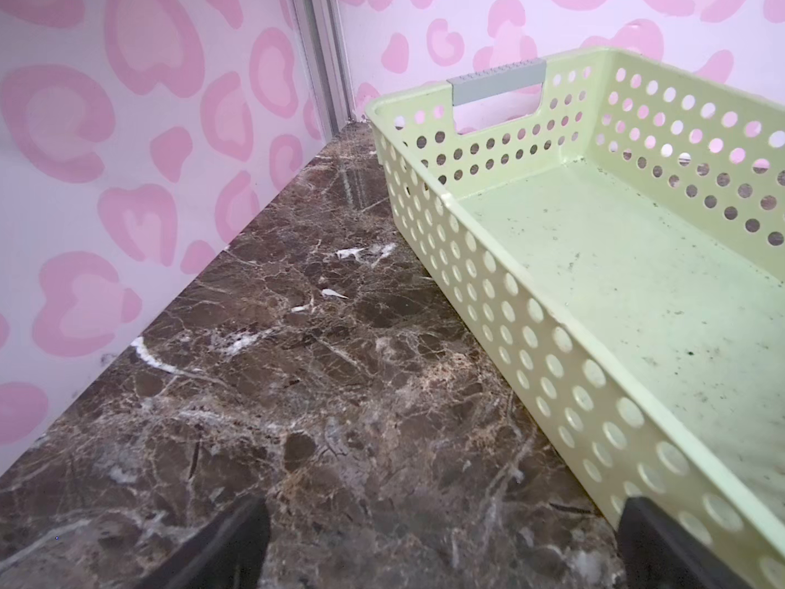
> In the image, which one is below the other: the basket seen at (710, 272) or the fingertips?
The fingertips appear below the basket seen at (710, 272) in the image.
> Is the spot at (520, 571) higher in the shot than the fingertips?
No.
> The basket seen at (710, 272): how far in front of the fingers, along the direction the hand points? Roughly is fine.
I'd say 7 in.
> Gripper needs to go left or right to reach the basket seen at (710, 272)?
Right!
